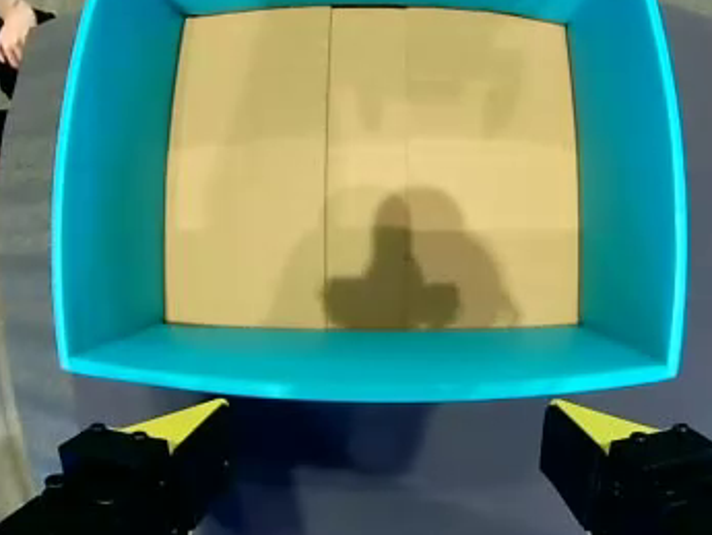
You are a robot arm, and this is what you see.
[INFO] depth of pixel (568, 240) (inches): 13.0
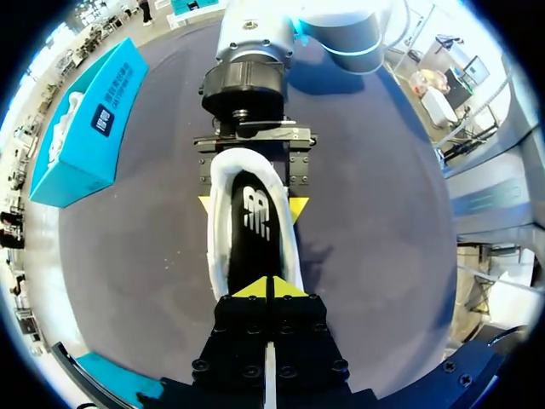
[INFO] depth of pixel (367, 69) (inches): 7.5
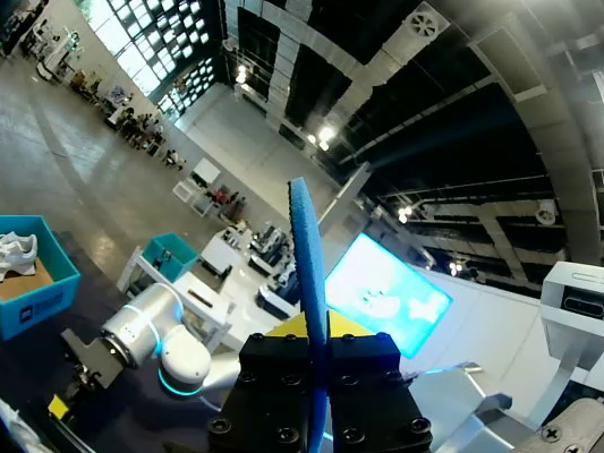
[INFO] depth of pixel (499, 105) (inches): 112.4
